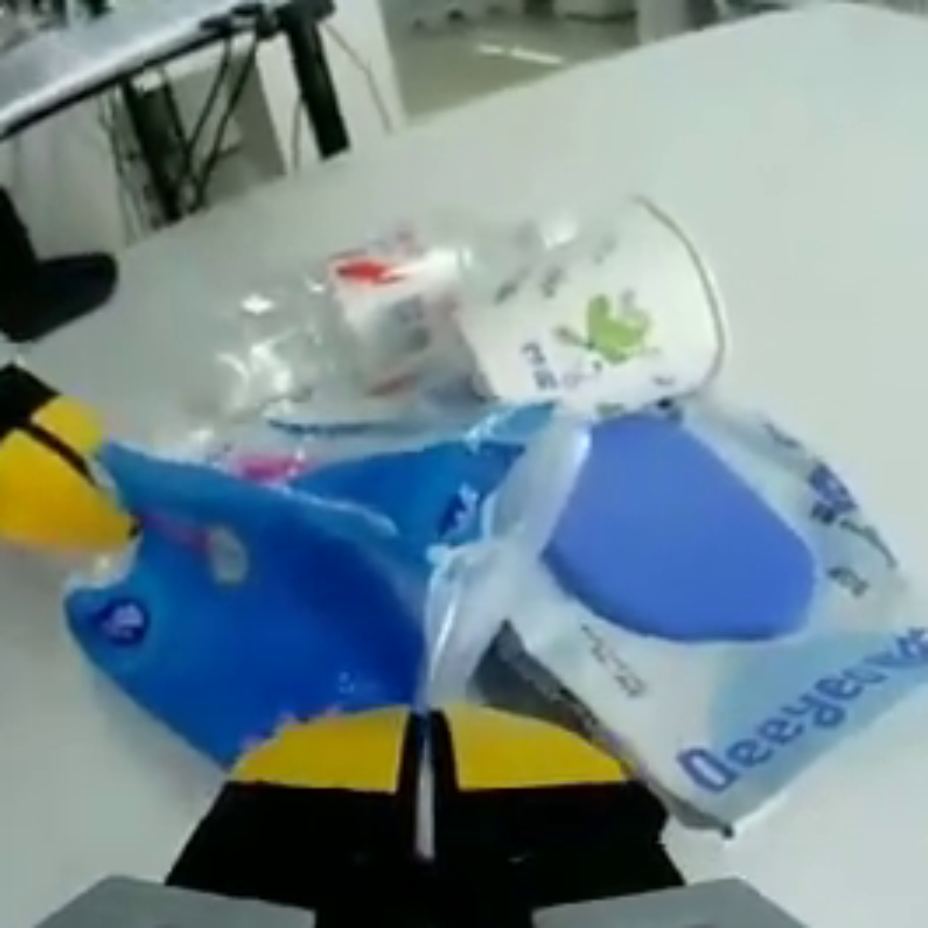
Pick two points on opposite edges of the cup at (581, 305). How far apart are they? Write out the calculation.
Real size ≈ 6.0 cm
Edges: (551, 248), (635, 406)
Apparent size = √((635 - 551)² + (406 - 248)²) = 179 px
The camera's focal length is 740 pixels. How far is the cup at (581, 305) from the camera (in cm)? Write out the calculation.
Depth = focal length · real size / apparent size = 740 · 6.0 / 179 = 24.8 cm
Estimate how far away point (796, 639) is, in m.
0.17
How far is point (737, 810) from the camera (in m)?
0.12
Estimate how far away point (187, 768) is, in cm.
19.9
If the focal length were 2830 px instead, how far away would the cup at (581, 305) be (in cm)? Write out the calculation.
Depth = focal length · real size / apparent size = 2830 · 6.0 / 179 = 94.9 cm
